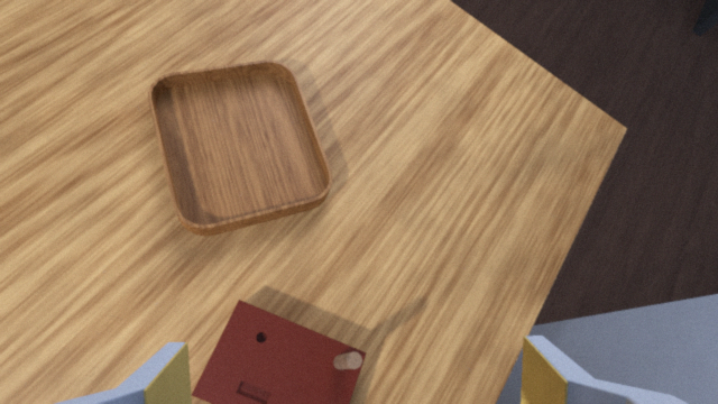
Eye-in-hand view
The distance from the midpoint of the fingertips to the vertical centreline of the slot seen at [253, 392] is 3.4 cm.
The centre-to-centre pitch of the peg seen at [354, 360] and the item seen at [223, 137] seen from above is 23.3 cm.
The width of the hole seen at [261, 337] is 0.9 cm.
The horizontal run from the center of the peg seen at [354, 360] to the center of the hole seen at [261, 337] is 6.9 cm.
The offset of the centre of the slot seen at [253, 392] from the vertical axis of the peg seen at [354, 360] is 7.2 cm.
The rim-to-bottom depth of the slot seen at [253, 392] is 0.3 cm.
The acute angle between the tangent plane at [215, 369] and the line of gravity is 90°.
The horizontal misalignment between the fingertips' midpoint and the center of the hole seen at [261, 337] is 4.0 cm.
